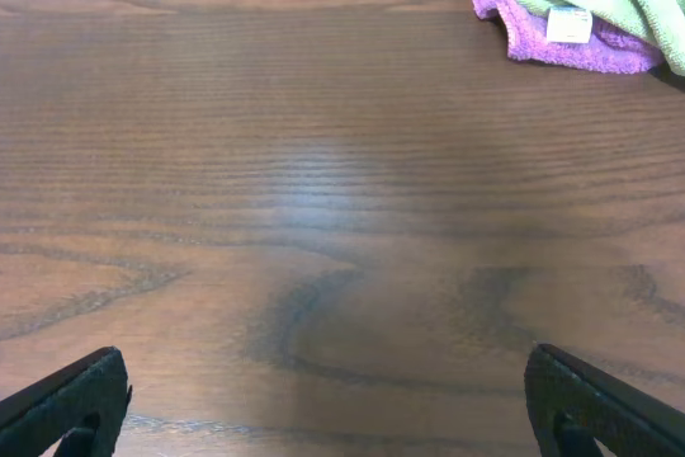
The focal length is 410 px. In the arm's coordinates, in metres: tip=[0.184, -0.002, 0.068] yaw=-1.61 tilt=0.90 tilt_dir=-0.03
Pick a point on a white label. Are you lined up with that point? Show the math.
White label: at (570, 18)
Going straight down, the gripper lands at: (320, 404)
Offset right in the picture ≈ 0.135 m
Offset up in the picture ≈ 0.194 m
Picture right, in the arm's axes = (cos(yaw), sin(yaw)) = (cos(-1.61), sin(-1.61)) = (-0.039, -0.999)
Picture up, in the arm's axes = (-sin(yaw), cos(yaw)) = (0.999, -0.039)
Move = offset right × picture right + offset up × picture up = 0.135 × (-0.039, -0.999) + 0.194 × (0.999, -0.039) = (0.189, -0.142) m
Goal = tip + move = (0.184, -0.002) + (0.189, -0.142) = (0.373, -0.144) m
Distance to move = √(0.189² + (-0.142)²) = 0.236 m
Lined up (within 0.02 m)? 0.236 ≥ 0.02, so no
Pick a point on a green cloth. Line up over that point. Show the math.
Green cloth: at (683, 26)
Going straight down, the gripper lands at: (320, 404)
Offset right in the picture ≈ 0.186 m
Offset up in the picture ≈ 0.178 m
Picture right, in the arm's axes = (cos(yaw), sin(yaw)) = (cos(-1.61), sin(-1.61)) = (-0.039, -0.999)
Picture up, in the arm's axes = (-sin(yaw), cos(yaw)) = (0.999, -0.039)
Move = offset right × picture right + offset up × picture up = 0.186 × (-0.039, -0.999) + 0.178 × (0.999, -0.039) = (0.171, -0.193) m
Goal = tip + move = (0.184, -0.002) + (0.171, -0.193) = (0.355, -0.195) m
Distance to move = √(0.171² + (-0.193)²) = 0.258 m
Already lined up (within 0.02 m)? 0.258 ≥ 0.02, so no
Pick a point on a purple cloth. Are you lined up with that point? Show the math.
Purple cloth: at (615, 52)
Going straight down, the gripper lands at: (320, 404)
Offset right in the picture ≈ 0.170 m
Offset up in the picture ≈ 0.189 m
Picture right, in the arm's axes = (cos(yaw), sin(yaw)) = (cos(-1.61), sin(-1.61)) = (-0.039, -0.999)
Picture up, in the arm's axes = (-sin(yaw), cos(yaw)) = (0.999, -0.039)
Move = offset right × picture right + offset up × picture up = 0.170 × (-0.039, -0.999) + 0.189 × (0.999, -0.039) = (0.182, -0.177) m
Goal = tip + move = (0.184, -0.002) + (0.182, -0.177) = (0.366, -0.179) m
Distance to move = √(0.182² + (-0.177)²) = 0.254 m
Lined up (within 0.02 m)? 0.254 ≥ 0.02, so no
